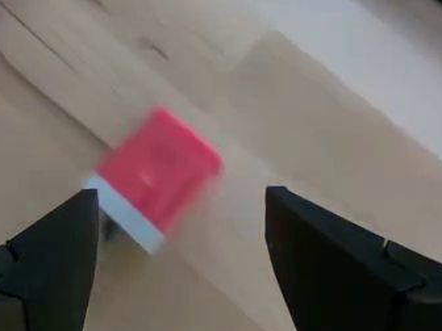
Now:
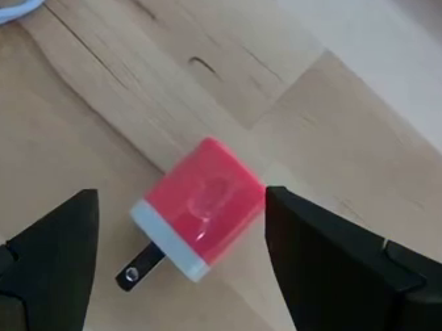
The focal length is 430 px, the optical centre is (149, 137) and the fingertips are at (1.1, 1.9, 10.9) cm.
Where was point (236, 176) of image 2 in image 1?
[191, 149]
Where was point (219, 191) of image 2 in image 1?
[173, 163]
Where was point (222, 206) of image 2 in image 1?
[178, 178]
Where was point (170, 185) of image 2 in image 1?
[122, 159]
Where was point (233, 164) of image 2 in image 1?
[188, 138]
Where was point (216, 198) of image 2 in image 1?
[171, 171]
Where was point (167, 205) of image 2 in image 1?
[121, 179]
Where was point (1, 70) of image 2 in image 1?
out of view
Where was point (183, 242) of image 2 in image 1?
[139, 215]
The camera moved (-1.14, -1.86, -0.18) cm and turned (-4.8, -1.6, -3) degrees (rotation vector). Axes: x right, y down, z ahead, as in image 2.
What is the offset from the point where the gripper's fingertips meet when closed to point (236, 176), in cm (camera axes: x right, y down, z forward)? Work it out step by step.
Match in image 1: (191, 149)
Lens distortion: small
Without the rotation = (191, 149) rotated by (4.8, 1.6, 3) degrees = (203, 115)
Disparity in y = 115 − 176 = -61 px
Pixels from centre = 115 − 137 = -22 px
Depth = (focal length × move down − pixels from centre × move ahead) / disparity = (430 × (-1.86) − (-22) × (-0.18)) / (-61) = (-799.8 − 3.96) / (-61) = -803.76 / (-61) = 13.2 cm
Right of the camera = (x − centre x) × depth / focal length = (236 − 149) × 13.2 / 430 = 2.7 cm
Down from the camera = (y − centre y) × depth / focal length = (176 − 137) × 13.2 / 430 = 1.2 cm
Offset = (right, down, depth) − fingertips = (2.7, 1.2, 13.2) − (1.1, 1.9, 10.9) = (1.6, -0.7, 2.3) cm
Would the fingertips close on that exact spot? no
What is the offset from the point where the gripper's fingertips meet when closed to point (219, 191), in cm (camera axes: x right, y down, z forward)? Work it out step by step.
Match in image 1: (173, 163)
Lens distortion: small
Without the rotation = (173, 163) rotated by (4.8, 1.6, 3) degrees = (185, 129)
Disparity in y = 129 − 191 = -62 px
Pixels from centre = 129 − 137 = -8 px
Depth = (focal length × move down − pixels from centre × move ahead) / disparity = (430 × (-1.86) − (-8) × (-0.18)) / (-62) = (-799.8 − 1.44) / (-62) = -801.24 / (-62) = 12.9 cm
Right of the camera = (x − centre x) × depth / focal length = (219 − 149) × 12.9 / 430 = 2.1 cm
Down from the camera = (y − centre y) × depth / focal length = (191 − 137) × 12.9 / 430 = 1.6 cm
Offset = (right, down, depth) − fingertips = (2.1, 1.6, 12.9) − (1.1, 1.9, 10.9) = (1.0, -0.3, 2.0) cm
Would the fingertips close on that exact spot? no
